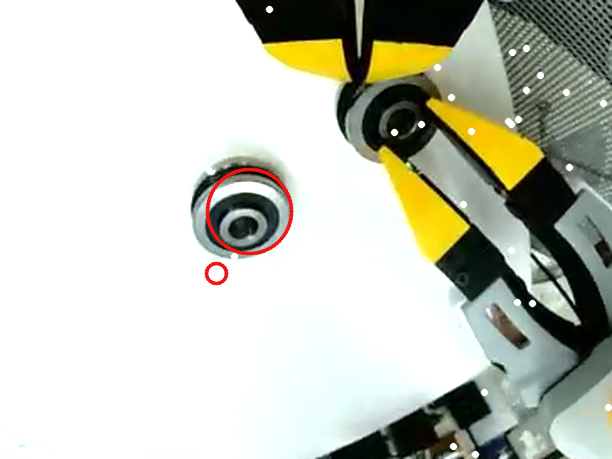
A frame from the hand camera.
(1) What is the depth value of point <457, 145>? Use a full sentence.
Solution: The range from the camera to point <457, 145> is 127 mm.
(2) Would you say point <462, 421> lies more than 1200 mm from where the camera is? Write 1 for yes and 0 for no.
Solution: 1
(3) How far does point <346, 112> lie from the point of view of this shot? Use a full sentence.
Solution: Point <346, 112> appears at a camera distance of 132 mm.
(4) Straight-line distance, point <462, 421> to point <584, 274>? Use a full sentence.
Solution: Taking depth into account, point <462, 421> and point <584, 274> are 3573 mm apart.
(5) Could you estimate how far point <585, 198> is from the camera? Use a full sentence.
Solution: Looking through the camera, point <585, 198> is about 106 mm away.
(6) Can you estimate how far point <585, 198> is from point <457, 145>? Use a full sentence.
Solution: In the real scene, point <457, 145> and point <585, 198> are separated by 56 mm, point to point.
